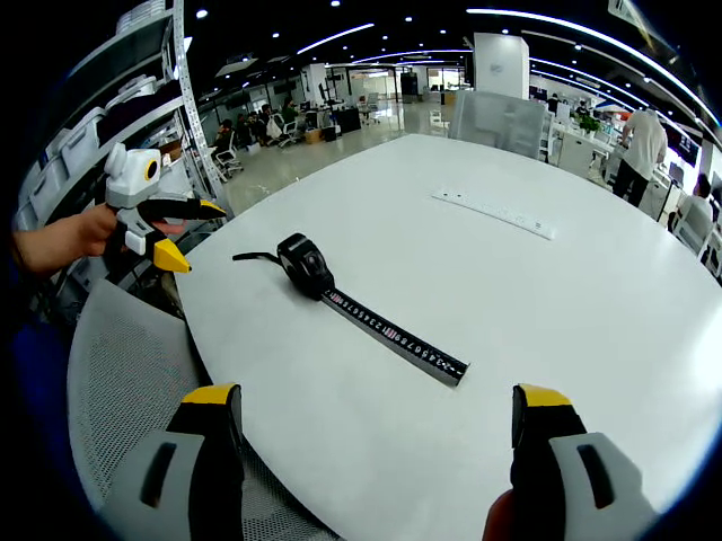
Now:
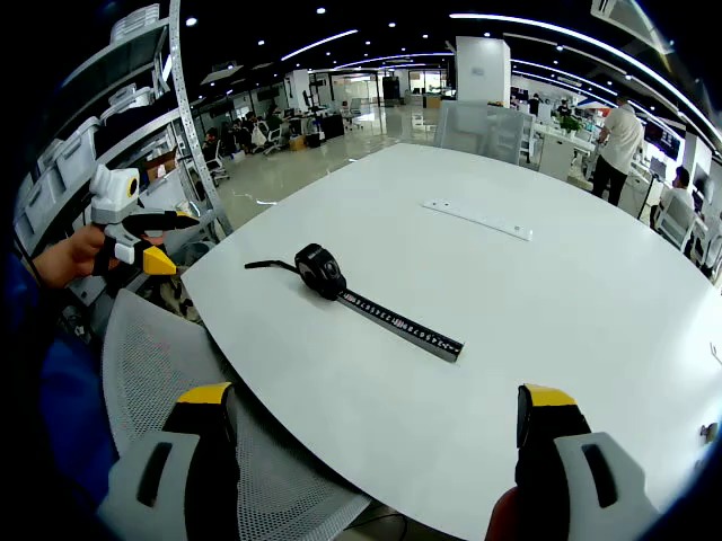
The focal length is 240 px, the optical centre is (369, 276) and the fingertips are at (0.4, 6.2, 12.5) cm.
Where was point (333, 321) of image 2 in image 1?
[316, 323]
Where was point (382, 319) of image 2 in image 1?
[371, 327]
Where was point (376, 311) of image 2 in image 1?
[364, 316]
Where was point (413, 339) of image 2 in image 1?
[406, 355]
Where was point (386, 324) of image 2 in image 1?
[375, 332]
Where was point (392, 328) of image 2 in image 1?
[381, 339]
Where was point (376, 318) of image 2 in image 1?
[364, 325]
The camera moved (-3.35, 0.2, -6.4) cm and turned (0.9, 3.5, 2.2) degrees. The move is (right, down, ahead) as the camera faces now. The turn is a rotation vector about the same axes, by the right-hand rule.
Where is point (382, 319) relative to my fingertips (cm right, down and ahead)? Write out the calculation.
Same point in image 1: (371, 327)
Lens distortion: small
Without the rotation = (371, 327) rotated by (-0.9, -3.5, -2.2) degrees = (358, 331)
Parallax in x = 358 - 382 = -24 px
Pixels from centre = 358 - 369 = -11 px
Depth = (focal length · move right - pixels from centre · move ahead) / parallax = (240 · (-3.35) - (-11) · (-6.4)) / (-24) = (-804 - 70.4) / (-24) = -874.4 / (-24) = 36.4 cm
Right of the camera ≈ 2.1 cm
Down from the camera ≈ 6.6 cm
Offset = (right, down, depth) - fingertips = (2.1, 6.6, 36.4) - (0.4, 6.2, 12.5) = (1.7, 0.4, 23.9) cm
If I closed now, would that point be between the fingertips? no
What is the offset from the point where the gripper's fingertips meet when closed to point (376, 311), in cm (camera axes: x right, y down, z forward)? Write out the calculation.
Same point in image 1: (364, 316)
Lens distortion: small
Without the rotation = (364, 316) rotated by (-0.9, -3.5, -2.2) degrees = (351, 320)
Parallax in x = 351 - 376 = -25 px
Pixels from centre = 351 - 369 = -18 px
Depth = (focal length · move right - pixels from centre · move ahead) / parallax = (240 · (-3.35) - (-18) · (-6.4)) / (-25) = (-804 - 115.2) / (-25) = -919.2 / (-25) = 36.8 cm
Right of the camera = (x - centre x) · depth / focal length = (376 - 369) · 36.8 / 240 = 1.1 cm
Down from the camera = (y - centre y) · depth / focal length = (311 - 276) · 36.8 / 240 = 5.4 cm
Offset = (right, down, depth) - fingertips = (1.1, 5.4, 36.8) - (0.4, 6.2, 12.5) = (0.7, -0.8, 24.3) cm
If I closed now, would that point be between the fingertips? no
